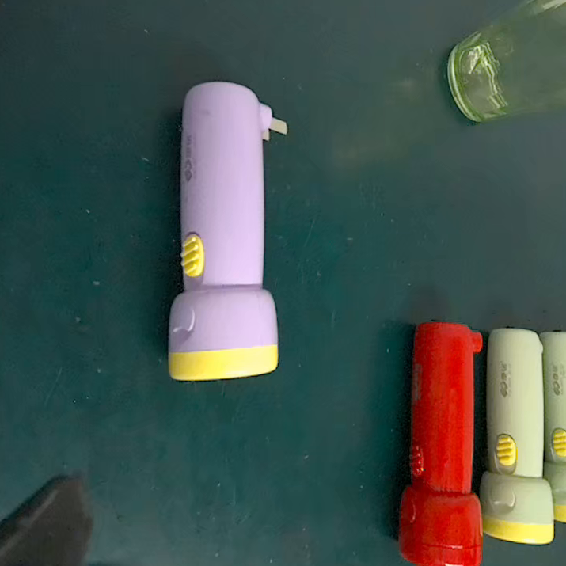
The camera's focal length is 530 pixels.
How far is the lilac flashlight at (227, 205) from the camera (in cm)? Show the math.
Real size ≈ 11.9 cm
Edge pixels: (222, 378), (232, 83)
Apparent size = sqrt((232 - 222)^2 + (378 - 83)^2) = 295 px
Distance from the camera = focal length * real size / apparent size = 530 * 11.9 / 295 = 21.4 cm
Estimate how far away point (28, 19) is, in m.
0.22
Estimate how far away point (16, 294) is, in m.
0.20
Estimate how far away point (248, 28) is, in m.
0.29
